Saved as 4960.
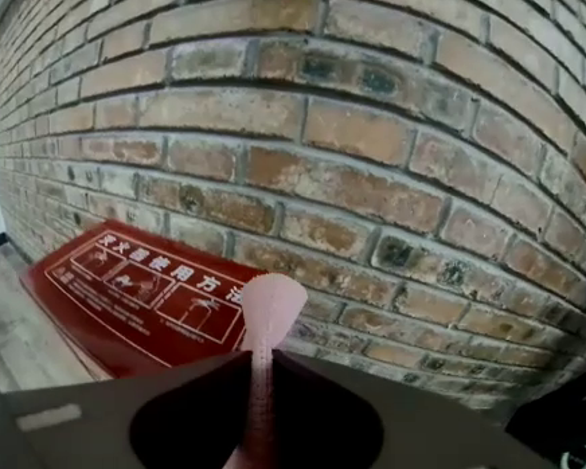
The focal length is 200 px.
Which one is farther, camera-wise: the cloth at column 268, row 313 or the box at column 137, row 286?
the box
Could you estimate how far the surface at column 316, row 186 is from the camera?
9 inches
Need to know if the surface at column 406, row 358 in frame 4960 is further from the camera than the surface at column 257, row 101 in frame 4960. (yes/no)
yes
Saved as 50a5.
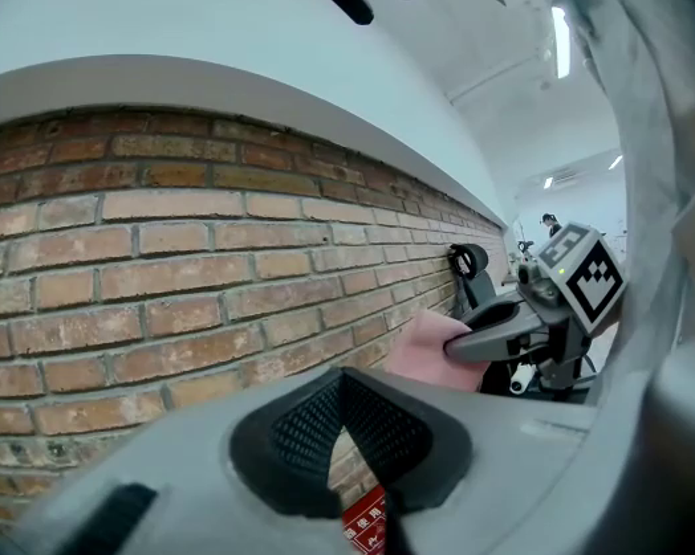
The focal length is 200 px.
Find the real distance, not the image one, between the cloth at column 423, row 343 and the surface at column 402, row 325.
14 inches
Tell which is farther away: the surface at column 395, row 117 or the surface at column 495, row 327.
the surface at column 395, row 117
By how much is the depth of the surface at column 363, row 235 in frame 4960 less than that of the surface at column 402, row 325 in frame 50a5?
13 inches
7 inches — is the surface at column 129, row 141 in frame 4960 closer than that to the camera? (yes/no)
no
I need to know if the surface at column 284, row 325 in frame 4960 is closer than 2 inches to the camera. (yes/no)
no
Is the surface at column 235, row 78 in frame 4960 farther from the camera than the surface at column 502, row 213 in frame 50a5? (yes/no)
no
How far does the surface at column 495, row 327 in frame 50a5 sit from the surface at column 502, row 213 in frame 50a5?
111 inches
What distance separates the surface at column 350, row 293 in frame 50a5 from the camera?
18 inches
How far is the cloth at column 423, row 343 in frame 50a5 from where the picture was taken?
8 inches
